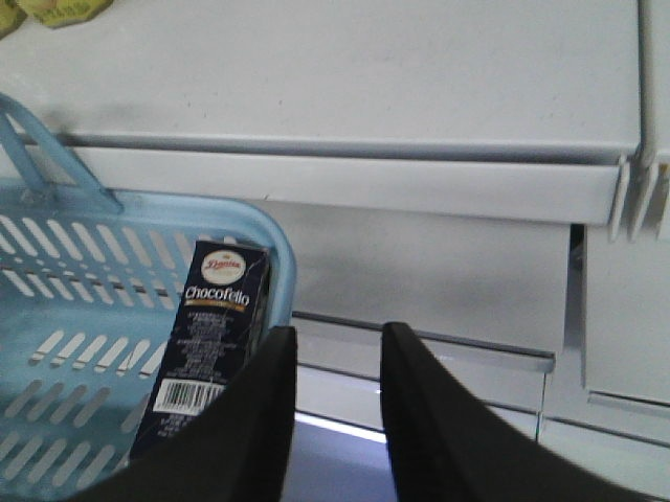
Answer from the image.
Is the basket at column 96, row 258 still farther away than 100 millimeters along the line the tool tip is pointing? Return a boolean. True
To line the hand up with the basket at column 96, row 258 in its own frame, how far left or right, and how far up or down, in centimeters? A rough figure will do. 16 to the left, 7 down
